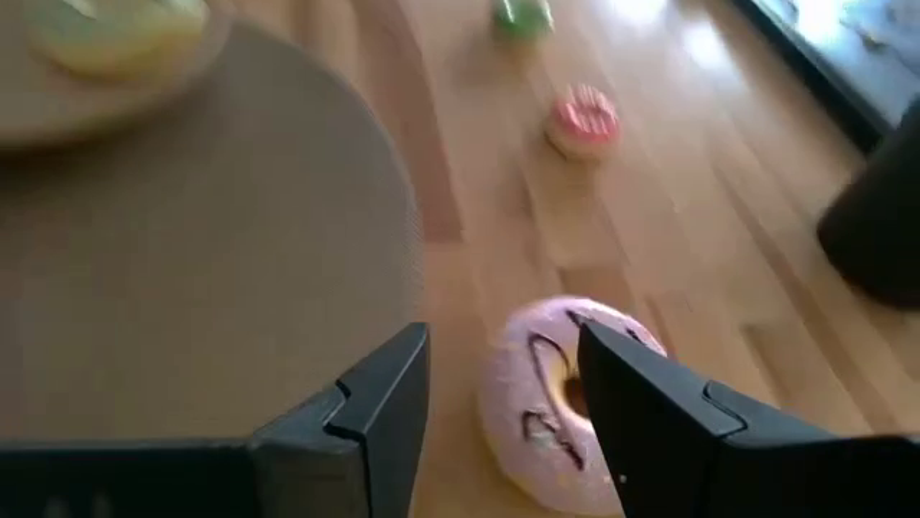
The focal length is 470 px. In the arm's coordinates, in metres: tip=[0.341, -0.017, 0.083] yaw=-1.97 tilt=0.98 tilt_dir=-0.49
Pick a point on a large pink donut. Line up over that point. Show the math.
Large pink donut: at (539, 410)
Going straight down, the gripper lands at: (460, 445)
Gap right in the picture: about 0.025 m
Gap up in the picture: about 0.005 m
Picture right, in the arm's axes = (cos(yaw), sin(yaw)) = (cos(-1.97), sin(-1.97)) = (-0.389, -0.921)
Picture up, in the arm's axes = (-sin(yaw), cos(yaw)) = (0.921, -0.389)
Move = gap right * picture right + gap up * picture up = 0.025 * (-0.389, -0.921) + 0.005 * (0.921, -0.389) = (-0.005, -0.025) m
Target = tip + move = (0.341, -0.017) + (-0.005, -0.025) = (0.336, -0.042) m
Length of the move = sqrt((-0.005)^2 + (-0.025)^2) = 0.025 m
Lined up before the move (within 0.02 m)? 0.025 >= 0.02, so no
